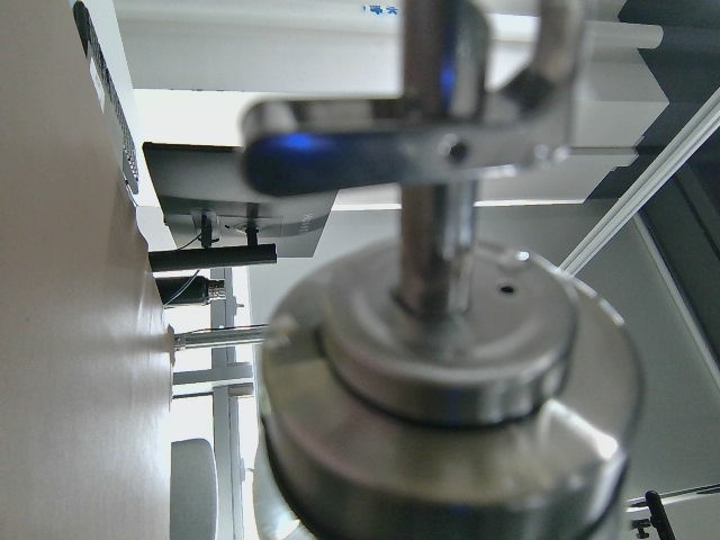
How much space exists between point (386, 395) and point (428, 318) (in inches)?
0.93

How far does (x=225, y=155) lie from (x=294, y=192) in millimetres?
732

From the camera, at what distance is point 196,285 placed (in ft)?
3.750

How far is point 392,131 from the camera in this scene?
103mm

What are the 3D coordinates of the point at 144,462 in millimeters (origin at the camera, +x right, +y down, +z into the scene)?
(-340, 306, 816)

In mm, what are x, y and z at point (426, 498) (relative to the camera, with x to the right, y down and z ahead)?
(14, 51, 115)

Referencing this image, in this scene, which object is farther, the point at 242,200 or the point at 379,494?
the point at 242,200

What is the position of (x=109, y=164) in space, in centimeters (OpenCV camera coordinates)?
(-32.9, -13.6, 68.0)

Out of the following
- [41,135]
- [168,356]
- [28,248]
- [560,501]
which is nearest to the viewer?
[560,501]

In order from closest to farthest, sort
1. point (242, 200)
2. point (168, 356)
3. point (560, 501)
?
point (560, 501) < point (242, 200) < point (168, 356)

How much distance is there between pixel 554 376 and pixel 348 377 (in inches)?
2.00

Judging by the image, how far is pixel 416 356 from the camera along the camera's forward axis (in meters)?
0.127

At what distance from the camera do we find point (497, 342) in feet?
0.426

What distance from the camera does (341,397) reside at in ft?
0.430

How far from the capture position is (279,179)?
0.101m

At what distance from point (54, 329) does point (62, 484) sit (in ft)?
0.445

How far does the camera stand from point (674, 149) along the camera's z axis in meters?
0.908

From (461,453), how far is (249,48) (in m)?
2.436

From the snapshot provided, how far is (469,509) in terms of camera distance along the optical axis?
11.4 cm

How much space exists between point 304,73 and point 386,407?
2375 millimetres

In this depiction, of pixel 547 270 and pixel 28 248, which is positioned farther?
pixel 28 248

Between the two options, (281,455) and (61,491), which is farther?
(61,491)

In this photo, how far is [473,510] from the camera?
114 mm
